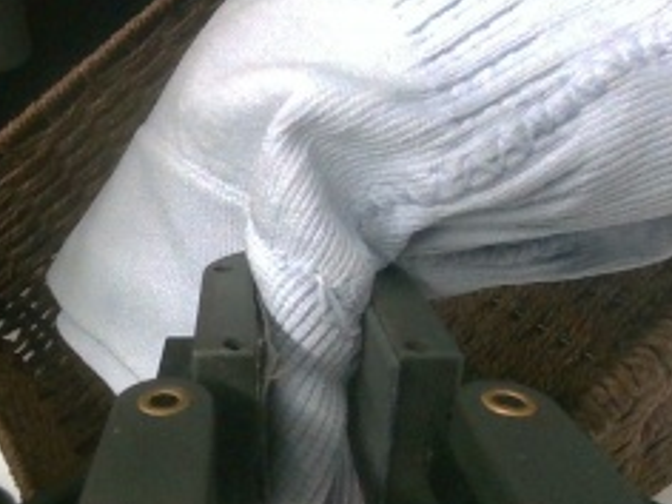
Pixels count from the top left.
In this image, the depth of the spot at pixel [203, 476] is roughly 6 cm.
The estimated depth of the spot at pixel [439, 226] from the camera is 10 cm.
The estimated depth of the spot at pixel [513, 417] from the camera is 7 cm.
